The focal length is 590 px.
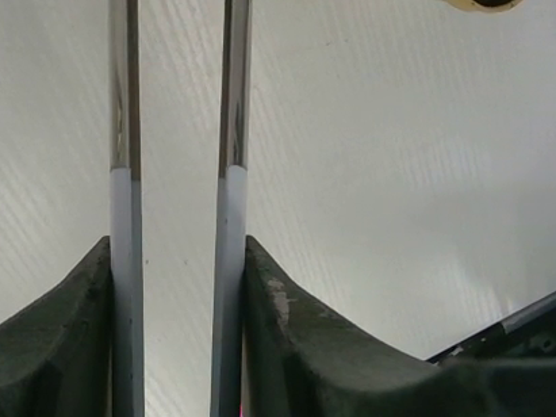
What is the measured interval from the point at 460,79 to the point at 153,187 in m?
0.17

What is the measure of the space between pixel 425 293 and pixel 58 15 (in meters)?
0.27

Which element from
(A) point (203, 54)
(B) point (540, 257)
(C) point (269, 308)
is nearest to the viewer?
(C) point (269, 308)

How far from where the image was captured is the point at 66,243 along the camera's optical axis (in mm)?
270

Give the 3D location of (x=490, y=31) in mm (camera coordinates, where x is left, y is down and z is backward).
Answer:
(-105, -89, -307)

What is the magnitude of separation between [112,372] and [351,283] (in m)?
0.25

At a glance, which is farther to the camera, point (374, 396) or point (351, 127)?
point (351, 127)

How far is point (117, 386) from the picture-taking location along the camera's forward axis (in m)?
0.11

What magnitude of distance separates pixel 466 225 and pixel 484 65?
0.10 meters

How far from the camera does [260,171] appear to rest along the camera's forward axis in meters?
0.29

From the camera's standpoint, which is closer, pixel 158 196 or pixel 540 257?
pixel 158 196

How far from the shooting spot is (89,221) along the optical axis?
0.882 ft

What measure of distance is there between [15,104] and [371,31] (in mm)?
166

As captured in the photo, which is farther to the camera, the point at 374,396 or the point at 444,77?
the point at 444,77

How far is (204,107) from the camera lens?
0.27 m

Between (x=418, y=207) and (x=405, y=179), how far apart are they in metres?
0.02

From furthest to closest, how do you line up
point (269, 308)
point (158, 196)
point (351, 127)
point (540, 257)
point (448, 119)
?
point (540, 257) > point (448, 119) > point (351, 127) > point (158, 196) > point (269, 308)

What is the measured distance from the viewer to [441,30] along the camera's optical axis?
295 millimetres

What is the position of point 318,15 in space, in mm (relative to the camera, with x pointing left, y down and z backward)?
(-18, -87, -266)

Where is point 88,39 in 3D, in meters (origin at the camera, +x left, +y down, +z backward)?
(0.078, -0.070, -0.230)

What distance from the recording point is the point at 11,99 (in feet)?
0.75

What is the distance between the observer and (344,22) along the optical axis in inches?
10.73

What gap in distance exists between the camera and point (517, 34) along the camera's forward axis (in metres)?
0.31
